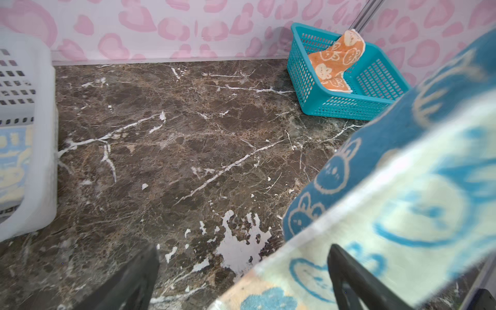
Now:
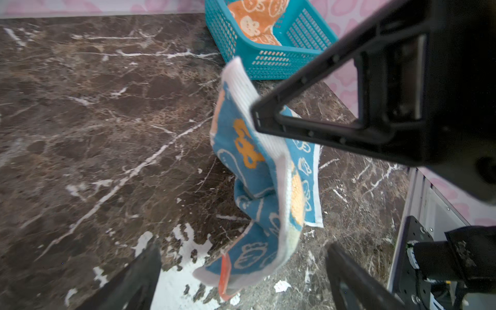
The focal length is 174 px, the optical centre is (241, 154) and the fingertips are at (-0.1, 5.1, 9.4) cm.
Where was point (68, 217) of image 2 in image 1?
[190, 185]
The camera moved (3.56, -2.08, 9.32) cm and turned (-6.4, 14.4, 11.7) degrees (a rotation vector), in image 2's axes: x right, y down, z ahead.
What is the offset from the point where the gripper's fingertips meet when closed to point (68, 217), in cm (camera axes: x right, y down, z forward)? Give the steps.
In image 1: (190, 185)
Lens distortion: small
Corrected for the turn = (190, 185) rotated by (6.4, -14.4, -11.7) degrees = (146, 183)
Parallax in x = 146 - 68 = 78 px
Pixels from centre = 146 - 241 = -95 px
Depth = (focal length · move right - pixels from centre · move ahead) / parallax = (174 · 3.56 - (-95) · 9.32) / 78 = (619.44 - (-885.4)) / 78 = 1504.84 / 78 = 19.3 cm
Right of the camera ≈ -19.2 cm
Down from the camera ≈ 6.5 cm
From the fingertips = (right, down, depth) - fingertips = (-19.2, 6.5, 19.3) - (-0.1, 5.1, 9.4) = (-19.1, 1.4, 9.9) cm
Is that point where the fingertips would close? no
